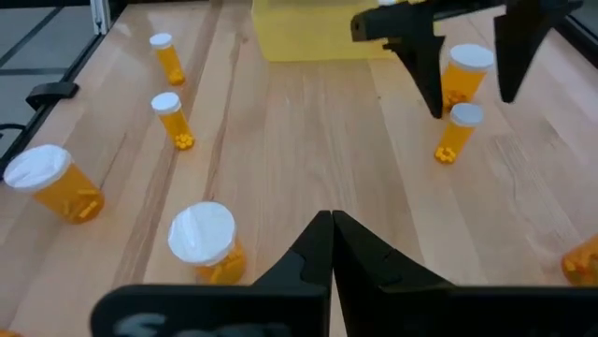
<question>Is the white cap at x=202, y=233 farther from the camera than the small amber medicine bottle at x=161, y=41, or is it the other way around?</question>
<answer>The small amber medicine bottle</answer>
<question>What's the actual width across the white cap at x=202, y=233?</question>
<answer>1.7in</answer>
